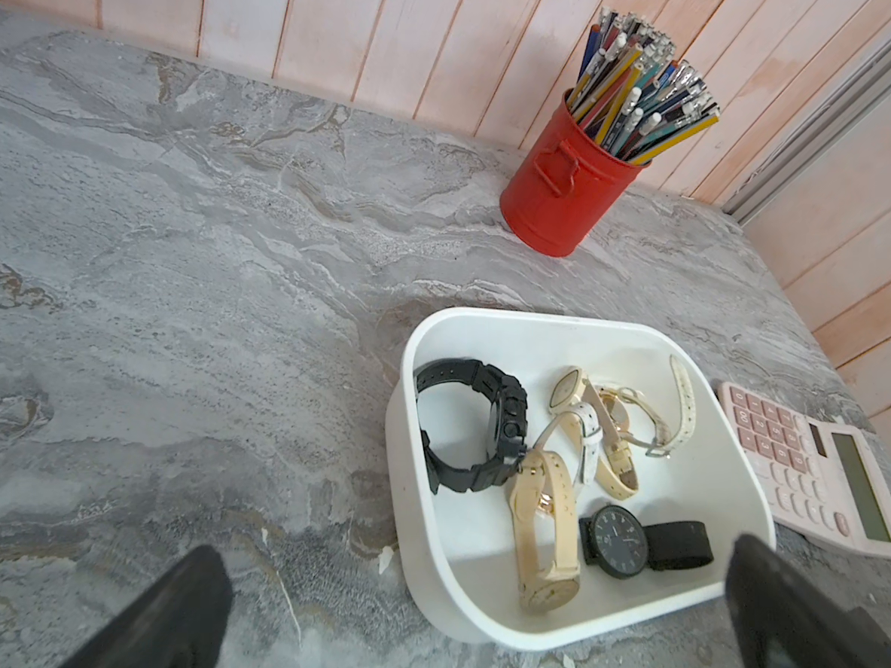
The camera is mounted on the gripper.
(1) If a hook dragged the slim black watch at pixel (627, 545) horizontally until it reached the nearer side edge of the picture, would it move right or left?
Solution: right
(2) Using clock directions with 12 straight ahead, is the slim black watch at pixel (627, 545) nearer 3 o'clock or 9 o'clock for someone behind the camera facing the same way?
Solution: 3 o'clock
